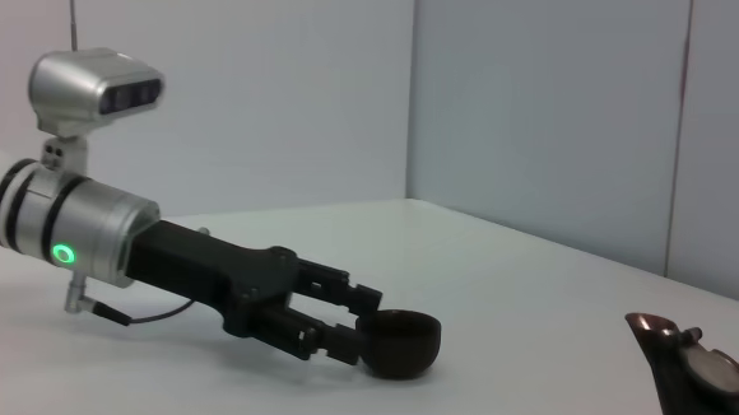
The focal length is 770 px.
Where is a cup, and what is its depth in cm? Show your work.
Pixel: (400, 344)
Opposite edges: (361, 344), (440, 344)
Size in the image = 440 − 361 = 79 px
True size ≈ 4.6 cm
Distance from the camera = focal length × true size / size in the image = 770 × 4.6 / 79 = 44.8 cm
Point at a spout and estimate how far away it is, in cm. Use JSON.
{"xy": [682, 376], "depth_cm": 27.8}
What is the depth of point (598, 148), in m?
0.731
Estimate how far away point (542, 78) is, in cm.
77.8
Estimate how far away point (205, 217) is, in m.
0.850
